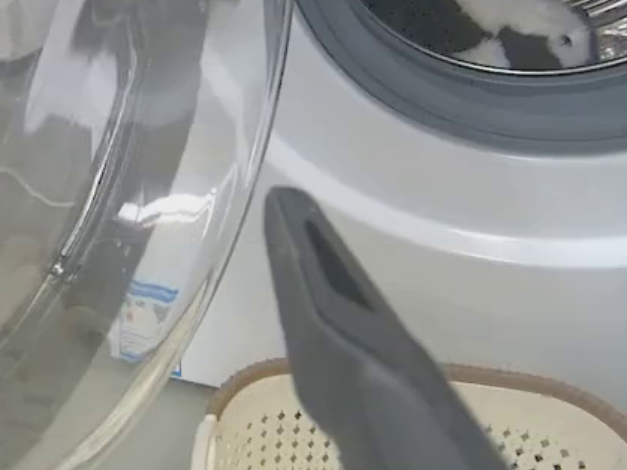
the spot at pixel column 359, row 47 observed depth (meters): 0.485
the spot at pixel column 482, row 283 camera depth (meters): 0.568
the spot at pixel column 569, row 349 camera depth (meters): 0.597
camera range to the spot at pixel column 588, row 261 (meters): 0.549
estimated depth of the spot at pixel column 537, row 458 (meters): 0.609
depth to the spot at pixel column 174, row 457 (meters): 0.658
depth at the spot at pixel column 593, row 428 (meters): 0.574
